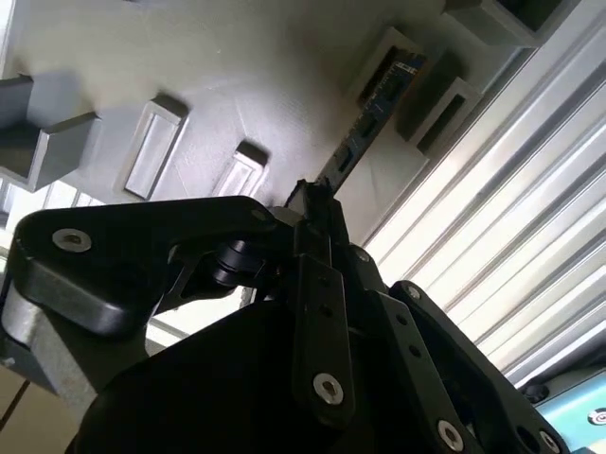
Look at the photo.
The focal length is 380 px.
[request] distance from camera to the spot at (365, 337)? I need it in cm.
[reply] Around 8.9 centimeters.
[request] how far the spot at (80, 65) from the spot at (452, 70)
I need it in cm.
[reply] They're about 18.1 centimeters apart.
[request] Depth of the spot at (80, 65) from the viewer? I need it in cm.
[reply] 18.1 centimeters from the camera.
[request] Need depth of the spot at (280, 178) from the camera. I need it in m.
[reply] Close to 0.206 meters.
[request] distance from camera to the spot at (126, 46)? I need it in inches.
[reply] Looks like 7.0 inches.
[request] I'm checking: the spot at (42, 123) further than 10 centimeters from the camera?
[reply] yep
